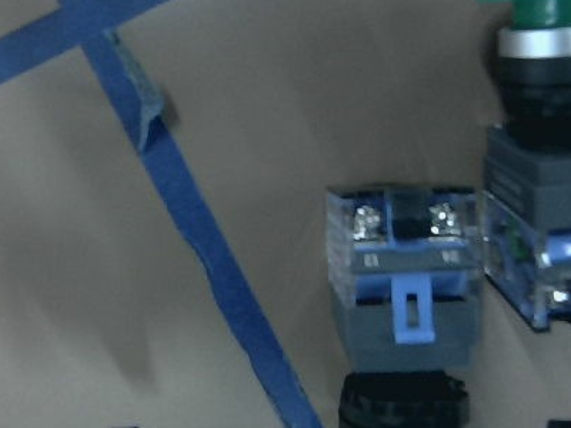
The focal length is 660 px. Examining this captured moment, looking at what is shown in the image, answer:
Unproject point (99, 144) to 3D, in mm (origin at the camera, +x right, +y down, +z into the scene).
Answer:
(-48, -18, 172)

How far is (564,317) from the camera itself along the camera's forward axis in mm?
148

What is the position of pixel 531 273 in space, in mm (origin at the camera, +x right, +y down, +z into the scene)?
(54, 13, 146)

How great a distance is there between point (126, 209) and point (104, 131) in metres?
0.021

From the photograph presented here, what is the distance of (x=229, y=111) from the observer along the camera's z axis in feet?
0.563

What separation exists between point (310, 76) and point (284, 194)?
3.2 cm

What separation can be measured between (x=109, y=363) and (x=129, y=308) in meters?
0.017

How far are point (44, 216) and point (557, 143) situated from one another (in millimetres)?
128

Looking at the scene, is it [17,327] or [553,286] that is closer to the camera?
[553,286]

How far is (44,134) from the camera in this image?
17.1 cm

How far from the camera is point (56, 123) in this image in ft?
0.560

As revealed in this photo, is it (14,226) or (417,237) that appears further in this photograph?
(14,226)

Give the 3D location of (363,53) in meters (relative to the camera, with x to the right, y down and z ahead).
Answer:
(0.020, -0.042, 0.170)

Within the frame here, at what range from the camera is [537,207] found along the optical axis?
0.140m

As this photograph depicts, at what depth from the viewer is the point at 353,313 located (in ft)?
0.464

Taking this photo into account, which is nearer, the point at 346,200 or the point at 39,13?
the point at 346,200

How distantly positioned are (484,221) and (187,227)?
7.8 cm

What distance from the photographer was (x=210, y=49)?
16.9cm

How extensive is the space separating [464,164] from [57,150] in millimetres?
107

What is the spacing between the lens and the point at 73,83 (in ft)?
0.555

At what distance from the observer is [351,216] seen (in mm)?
142
